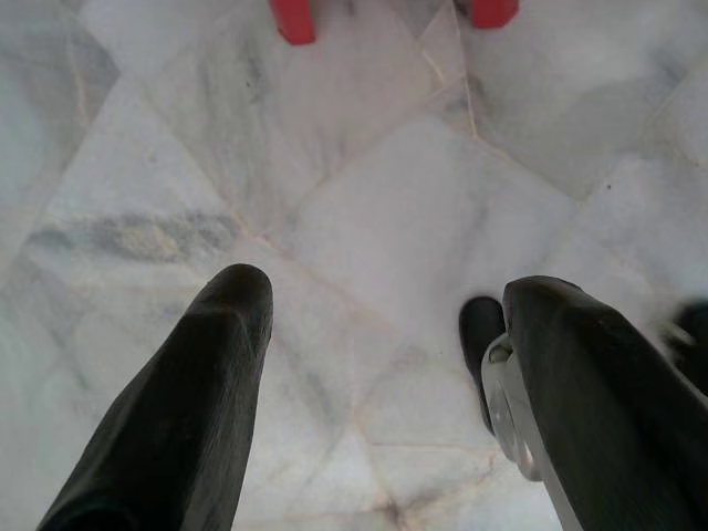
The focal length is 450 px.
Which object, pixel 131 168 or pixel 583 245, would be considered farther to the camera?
pixel 131 168

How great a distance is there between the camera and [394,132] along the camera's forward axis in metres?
0.64

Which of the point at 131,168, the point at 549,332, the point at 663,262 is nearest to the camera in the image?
the point at 549,332

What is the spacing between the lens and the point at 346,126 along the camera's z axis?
2.129 ft

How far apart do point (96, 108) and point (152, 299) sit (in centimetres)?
32.4

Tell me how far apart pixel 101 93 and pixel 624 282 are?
32.91 inches

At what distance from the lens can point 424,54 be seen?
2.082 feet

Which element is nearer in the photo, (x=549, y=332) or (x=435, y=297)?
(x=549, y=332)

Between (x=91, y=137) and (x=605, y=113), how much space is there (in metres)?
0.78

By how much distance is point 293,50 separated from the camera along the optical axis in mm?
666

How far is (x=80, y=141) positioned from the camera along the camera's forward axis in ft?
2.38

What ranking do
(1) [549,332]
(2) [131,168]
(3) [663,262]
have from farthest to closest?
(2) [131,168], (3) [663,262], (1) [549,332]

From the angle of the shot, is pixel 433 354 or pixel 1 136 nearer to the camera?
pixel 433 354

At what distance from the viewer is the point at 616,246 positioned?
23.26 inches

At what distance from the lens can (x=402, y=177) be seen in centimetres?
63.5

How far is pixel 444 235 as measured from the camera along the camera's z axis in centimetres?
62.4

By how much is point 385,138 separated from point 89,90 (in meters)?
0.50

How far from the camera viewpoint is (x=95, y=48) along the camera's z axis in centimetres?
72.6

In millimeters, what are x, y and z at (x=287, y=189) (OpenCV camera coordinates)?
(-102, -109, 661)

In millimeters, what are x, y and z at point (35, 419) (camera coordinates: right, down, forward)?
(-528, 258, 733)

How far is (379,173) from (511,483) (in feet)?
1.53

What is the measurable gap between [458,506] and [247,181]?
0.55 metres

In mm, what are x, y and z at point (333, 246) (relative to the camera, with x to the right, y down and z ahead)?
(-33, -25, 648)
